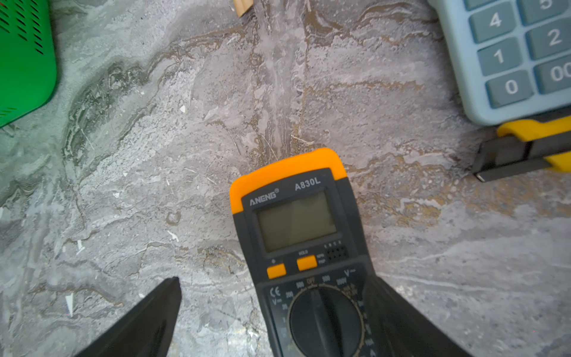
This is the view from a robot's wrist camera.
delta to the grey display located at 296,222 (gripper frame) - Right 12 millimetres, up 15 millimetres, forward 29 millimetres
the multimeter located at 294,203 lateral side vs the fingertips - Right
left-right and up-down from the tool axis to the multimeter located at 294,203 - Right 11 millimetres, up 23 millimetres
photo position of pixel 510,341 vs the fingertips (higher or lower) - Lower
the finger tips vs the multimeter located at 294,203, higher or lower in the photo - Lower
